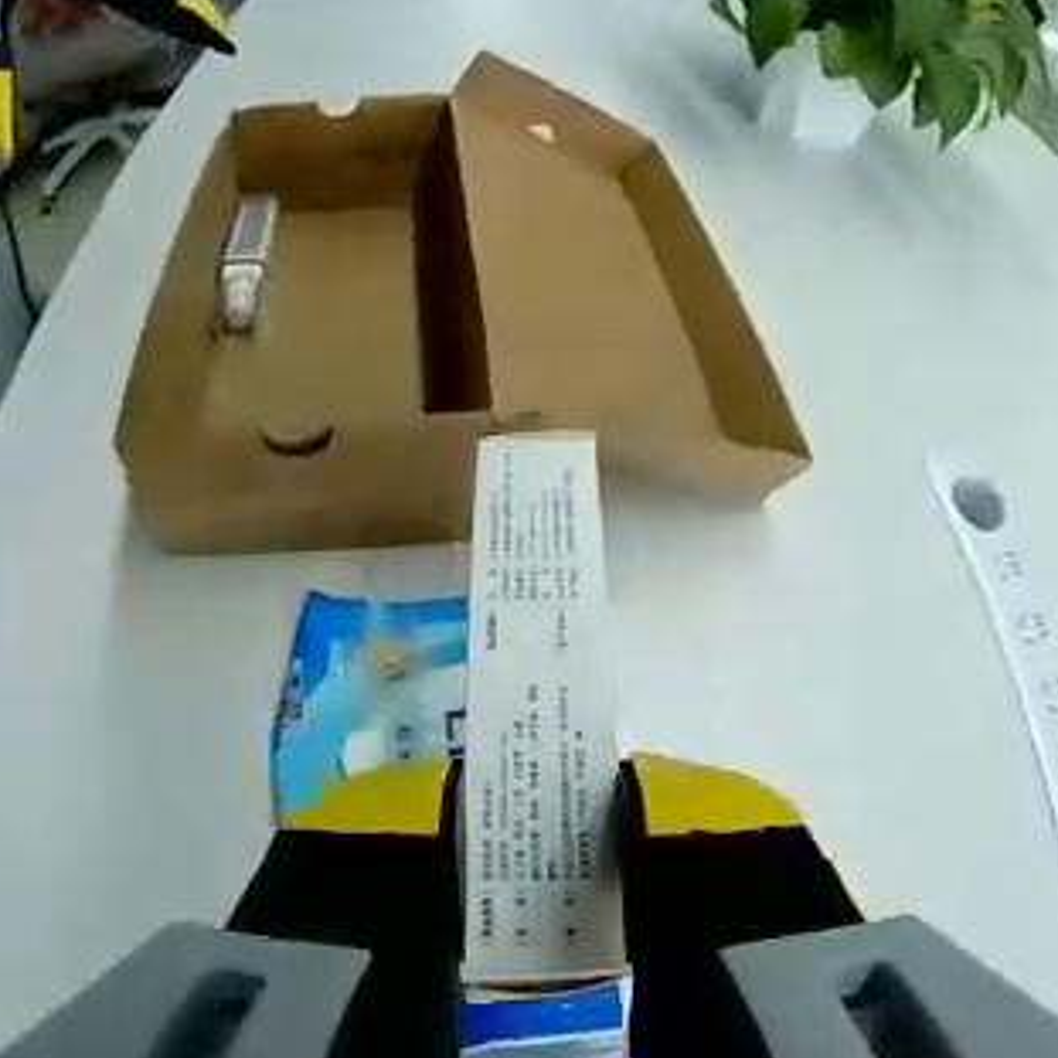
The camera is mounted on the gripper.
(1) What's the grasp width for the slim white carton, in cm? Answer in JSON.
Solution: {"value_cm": 2.7}
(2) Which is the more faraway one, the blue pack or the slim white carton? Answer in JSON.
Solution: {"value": "blue pack"}
